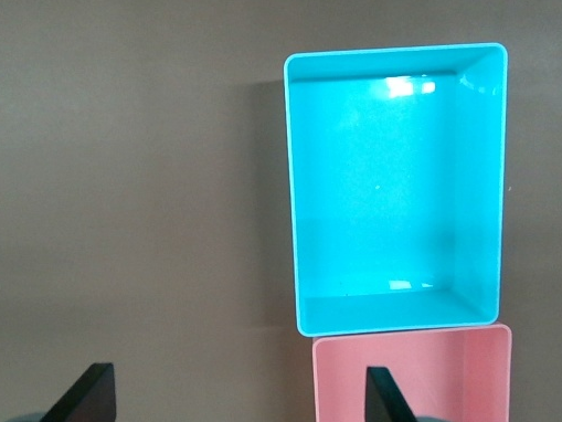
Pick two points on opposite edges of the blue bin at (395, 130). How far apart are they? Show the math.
Physical size ~ 25.1 cm
Edge pixels: (291, 195), (501, 184)
Apparent size = sqrt((501 - 291)**2 + (195 - 184)**2) = 210 px
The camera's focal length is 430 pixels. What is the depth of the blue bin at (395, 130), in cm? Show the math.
Distance = focal length * physical size / apparent size = 430 * 25.1 / 210 = 51.4 cm
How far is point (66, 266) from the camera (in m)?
0.586
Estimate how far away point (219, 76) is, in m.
0.551
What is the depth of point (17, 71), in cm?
54.6
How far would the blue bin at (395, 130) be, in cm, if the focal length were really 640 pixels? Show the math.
Distance = focal length * physical size / apparent size = 640 * 25.1 / 210 = 76.5 cm
